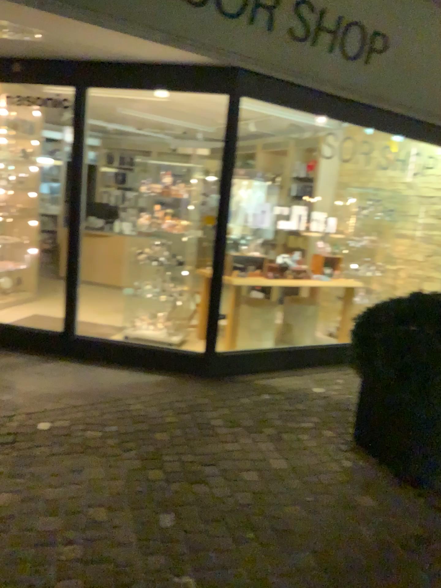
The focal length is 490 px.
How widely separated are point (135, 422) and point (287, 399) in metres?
1.18

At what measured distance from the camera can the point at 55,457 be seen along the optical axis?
2561 millimetres

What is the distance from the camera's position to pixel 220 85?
365 centimetres

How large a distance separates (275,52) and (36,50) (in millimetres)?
1769

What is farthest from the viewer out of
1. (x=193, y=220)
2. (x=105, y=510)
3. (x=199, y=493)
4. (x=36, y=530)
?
(x=193, y=220)

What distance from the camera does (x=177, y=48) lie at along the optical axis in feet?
10.8

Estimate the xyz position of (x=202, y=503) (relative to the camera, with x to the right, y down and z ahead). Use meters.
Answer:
(-0.08, 1.01, 2.32)

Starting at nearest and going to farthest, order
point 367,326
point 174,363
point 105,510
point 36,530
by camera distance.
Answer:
point 36,530 < point 105,510 < point 367,326 < point 174,363

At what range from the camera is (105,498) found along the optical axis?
2.28m

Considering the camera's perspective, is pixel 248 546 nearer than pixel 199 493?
Yes

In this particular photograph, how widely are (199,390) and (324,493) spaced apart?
1370mm

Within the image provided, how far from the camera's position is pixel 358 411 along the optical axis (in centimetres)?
308

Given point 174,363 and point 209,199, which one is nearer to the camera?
point 174,363

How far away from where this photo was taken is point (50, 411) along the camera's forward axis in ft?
10.1

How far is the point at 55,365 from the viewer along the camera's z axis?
3.86m

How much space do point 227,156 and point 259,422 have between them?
6.37 feet

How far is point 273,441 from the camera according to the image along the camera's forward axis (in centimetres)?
298

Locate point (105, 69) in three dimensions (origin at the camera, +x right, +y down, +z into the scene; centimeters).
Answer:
(-87, -167, 377)

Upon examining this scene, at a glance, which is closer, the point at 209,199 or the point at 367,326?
the point at 367,326

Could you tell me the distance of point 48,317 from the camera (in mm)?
4449

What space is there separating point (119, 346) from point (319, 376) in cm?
173

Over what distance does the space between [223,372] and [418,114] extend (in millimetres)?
2926

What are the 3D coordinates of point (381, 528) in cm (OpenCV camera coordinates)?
(74, 111, 227)
